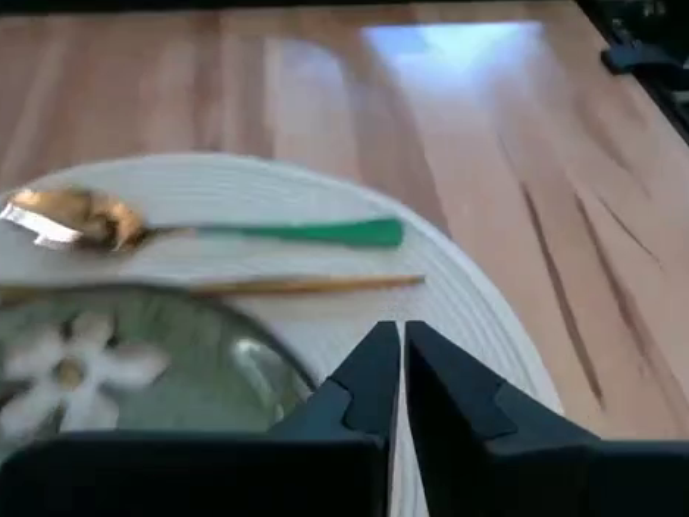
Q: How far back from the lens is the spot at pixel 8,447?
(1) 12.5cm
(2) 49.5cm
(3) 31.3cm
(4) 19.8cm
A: 4
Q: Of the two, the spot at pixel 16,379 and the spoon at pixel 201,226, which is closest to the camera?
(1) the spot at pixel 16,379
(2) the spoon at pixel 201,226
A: 1
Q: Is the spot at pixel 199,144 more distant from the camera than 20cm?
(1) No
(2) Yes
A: 2
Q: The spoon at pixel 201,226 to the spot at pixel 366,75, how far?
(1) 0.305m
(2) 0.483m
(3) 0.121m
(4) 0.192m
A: 4
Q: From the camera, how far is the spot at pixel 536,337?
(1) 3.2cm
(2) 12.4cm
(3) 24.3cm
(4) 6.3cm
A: 3
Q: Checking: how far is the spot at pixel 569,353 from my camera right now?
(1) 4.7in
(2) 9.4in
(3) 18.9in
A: 2
